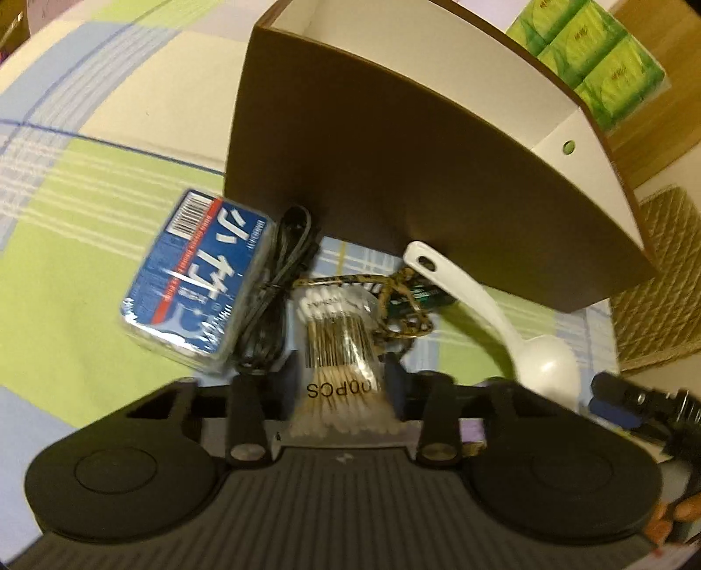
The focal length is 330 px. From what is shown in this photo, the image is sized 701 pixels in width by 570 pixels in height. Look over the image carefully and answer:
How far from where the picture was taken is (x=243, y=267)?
148mm

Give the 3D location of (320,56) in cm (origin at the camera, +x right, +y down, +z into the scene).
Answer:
(-0.8, -7.9, 9.6)

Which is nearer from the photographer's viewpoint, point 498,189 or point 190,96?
point 498,189

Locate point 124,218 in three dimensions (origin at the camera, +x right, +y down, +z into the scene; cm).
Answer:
(-12.9, -3.5, 15.8)

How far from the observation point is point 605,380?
5.92 inches

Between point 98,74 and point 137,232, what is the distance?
7.11 inches

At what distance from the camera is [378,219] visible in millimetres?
183

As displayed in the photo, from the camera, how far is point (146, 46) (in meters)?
0.21

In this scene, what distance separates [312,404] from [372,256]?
115mm

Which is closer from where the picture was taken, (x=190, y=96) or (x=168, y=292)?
(x=168, y=292)

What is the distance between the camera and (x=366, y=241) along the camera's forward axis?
208mm

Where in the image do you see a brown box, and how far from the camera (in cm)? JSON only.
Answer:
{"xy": [394, 175], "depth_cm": 14.9}

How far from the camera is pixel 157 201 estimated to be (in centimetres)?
17.1

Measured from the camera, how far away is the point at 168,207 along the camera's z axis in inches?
6.79

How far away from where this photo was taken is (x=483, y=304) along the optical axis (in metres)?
0.19

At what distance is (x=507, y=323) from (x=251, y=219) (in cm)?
17.2

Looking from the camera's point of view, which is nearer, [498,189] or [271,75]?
[271,75]

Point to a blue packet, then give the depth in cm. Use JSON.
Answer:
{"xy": [197, 280], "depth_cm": 13.6}

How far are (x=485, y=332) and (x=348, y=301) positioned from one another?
13.5cm

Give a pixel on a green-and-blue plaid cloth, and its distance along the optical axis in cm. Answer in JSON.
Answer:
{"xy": [87, 184], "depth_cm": 15.4}
